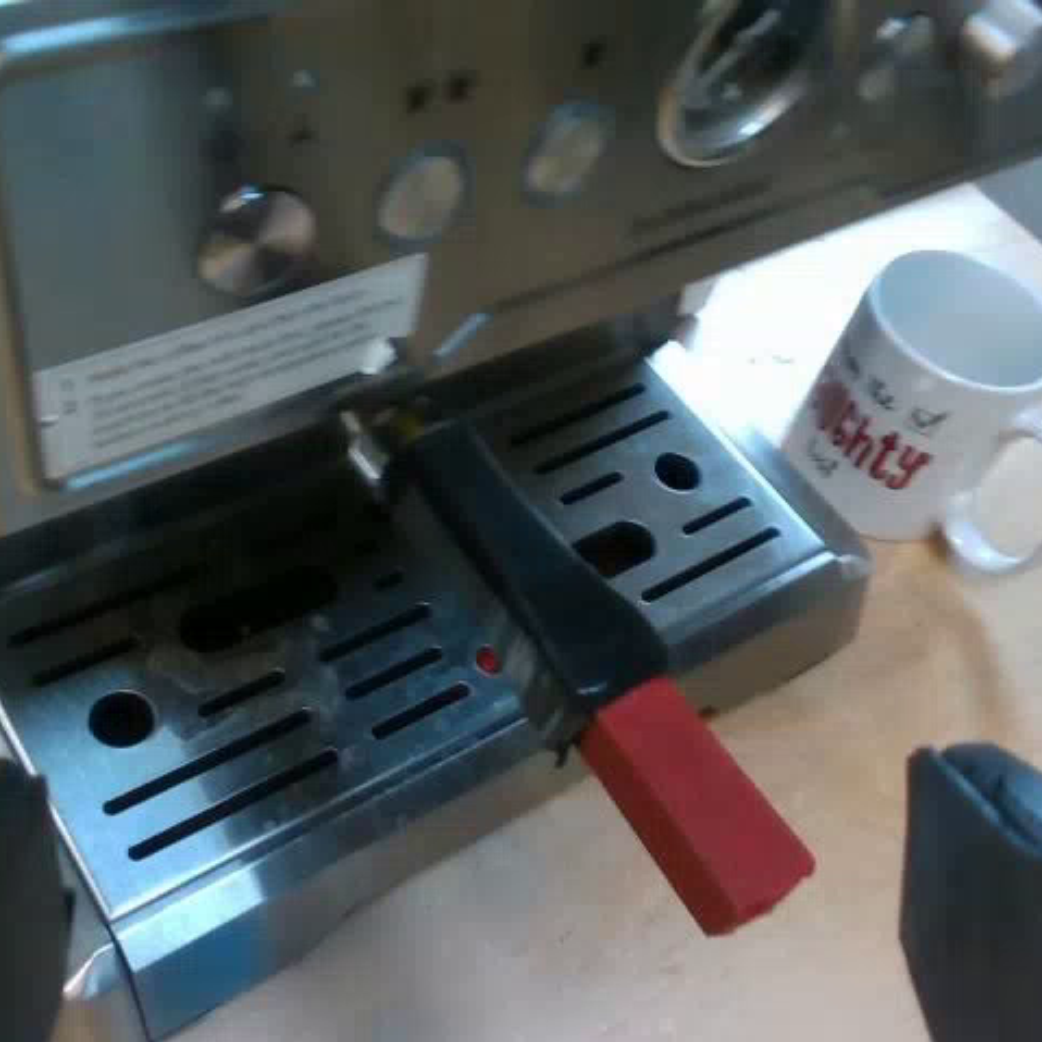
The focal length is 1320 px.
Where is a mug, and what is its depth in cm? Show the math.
Position in the image: (932, 392)
Opposite edges: (893, 539), (1037, 285)
Size in the image = sqrt((1037 - 893)^2 + (539 - 285)^2) = 292 px
Real size ≈ 11.5 cm
Distance = focal length * real size / size in the image = 1320 * 11.5 / 292 = 52.0 cm
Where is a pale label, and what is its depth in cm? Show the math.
Position in the image: (225, 370)
Opposite edges: (41, 429), (419, 313)
Size in the image = sqrt((419 - 41)^2 + (429 - 313)^2) = 395 px
Real size ≈ 6.9 cm
Distance = focal length * real size / size in the image = 1320 * 6.9 / 395 = 23.1 cm
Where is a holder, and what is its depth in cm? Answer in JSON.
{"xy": [529, 568], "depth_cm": 26.6}
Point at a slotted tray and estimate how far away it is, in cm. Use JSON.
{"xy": [397, 869], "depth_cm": 40.6}
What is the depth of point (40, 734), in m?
0.38
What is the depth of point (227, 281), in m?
0.20
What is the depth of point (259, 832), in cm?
37.4
